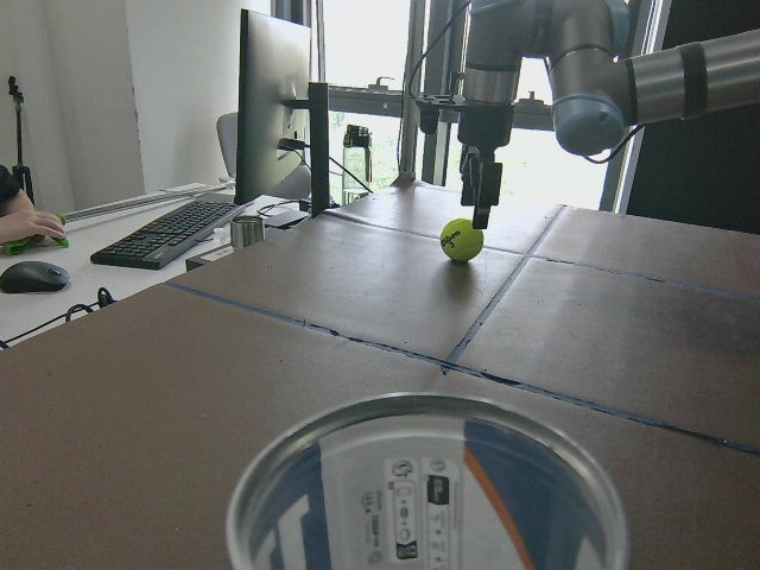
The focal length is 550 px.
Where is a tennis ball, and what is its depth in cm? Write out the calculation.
Location: (460, 240)
Endpoints: (446, 226), (477, 254)
Span in pixels = √((477 - 446)² + (254 - 226)²) = 42 px
Physical span ≈ 6.4 cm
Distance = focal length · physical span / span in pixels = 550 · 6.4 / 42 = 83.8 cm
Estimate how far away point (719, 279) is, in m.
0.859
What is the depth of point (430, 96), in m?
0.779
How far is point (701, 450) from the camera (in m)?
0.468
